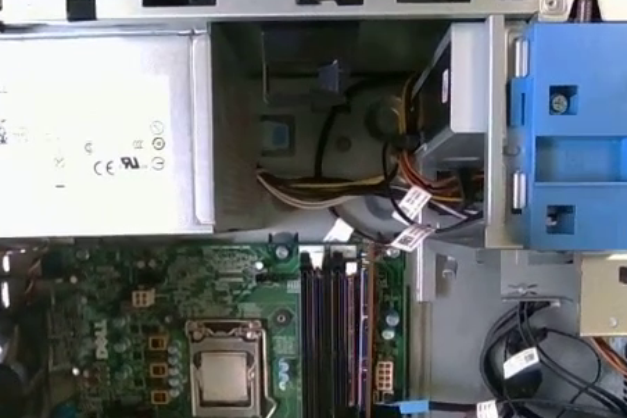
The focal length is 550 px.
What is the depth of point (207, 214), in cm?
21.5
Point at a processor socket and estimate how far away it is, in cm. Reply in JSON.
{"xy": [229, 368], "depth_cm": 36.3}
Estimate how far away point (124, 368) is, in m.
0.369
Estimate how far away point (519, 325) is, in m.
0.354
